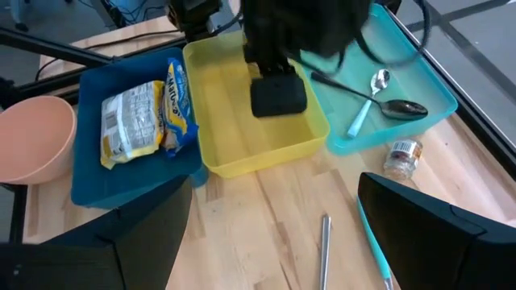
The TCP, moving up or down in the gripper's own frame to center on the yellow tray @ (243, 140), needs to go 97 millimeters down.
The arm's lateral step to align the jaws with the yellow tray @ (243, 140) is 35 millimeters to the left.
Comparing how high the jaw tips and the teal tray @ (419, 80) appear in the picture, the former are lower.
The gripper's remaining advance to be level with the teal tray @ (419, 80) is 350 millimeters.
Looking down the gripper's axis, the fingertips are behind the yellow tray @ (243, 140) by 323 millimeters.
